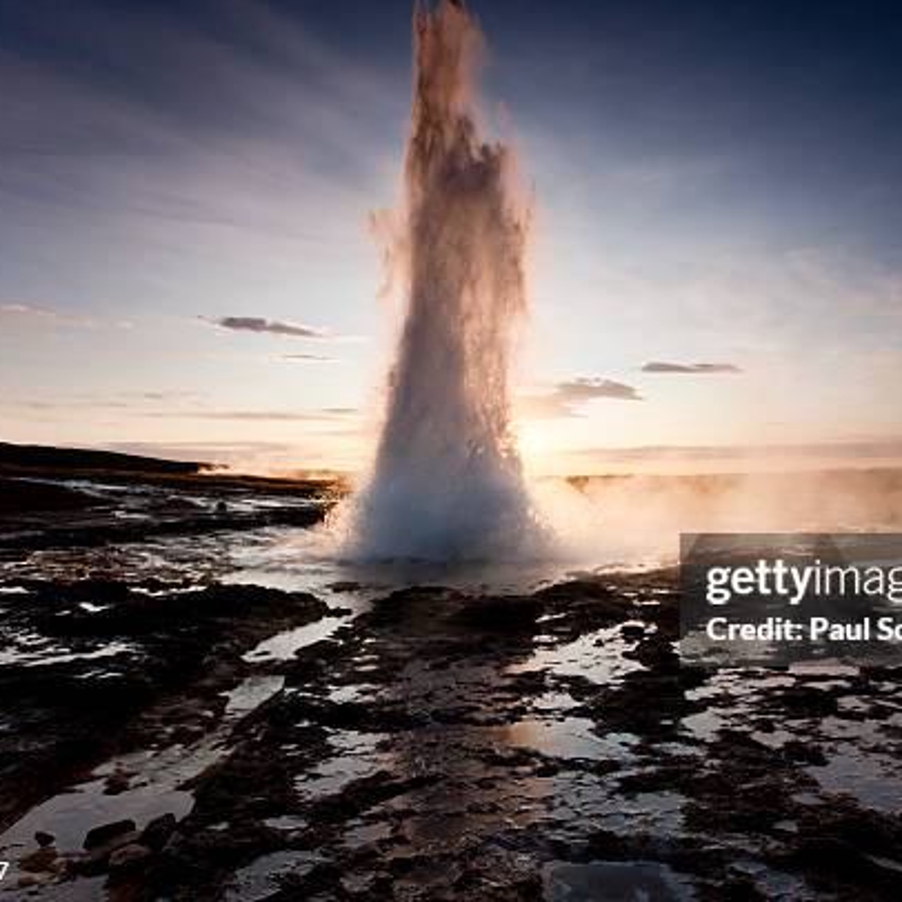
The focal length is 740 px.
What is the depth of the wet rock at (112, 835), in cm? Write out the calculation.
Opposite edges: (82, 843), (135, 823)
True size ≈ 40.1 cm
Apparent size = sqrt((135 - 82)^2 + (843 - 823)^2) = 57 px
Distance from the camera = focal length * true size / apparent size = 740 * 40.1 / 57 = 520.6 cm
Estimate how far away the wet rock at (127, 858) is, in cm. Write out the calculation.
Opposite edges: (108, 865), (151, 850)
True size ≈ 29.6 cm
Apparent size = sqrt((151 - 108)^2 + (865 - 850)^2) = 46 px
Distance from the camera = focal length * true size / apparent size = 740 * 29.6 / 46 = 476.2 cm
